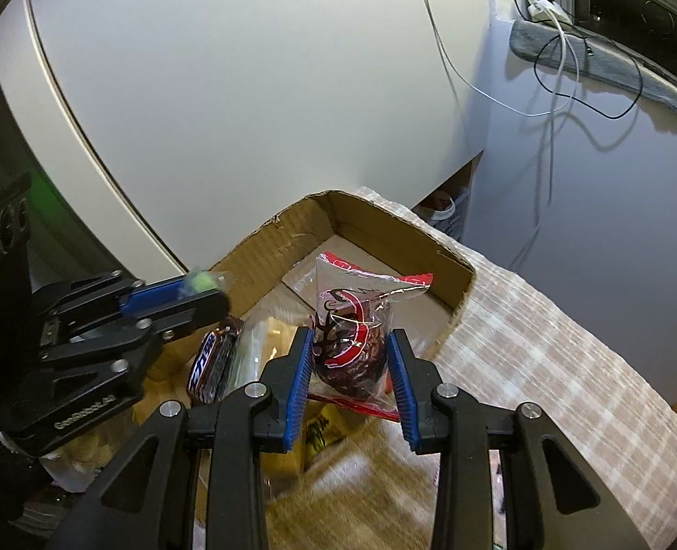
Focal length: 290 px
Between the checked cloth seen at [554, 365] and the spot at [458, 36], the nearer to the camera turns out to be the checked cloth seen at [554, 365].
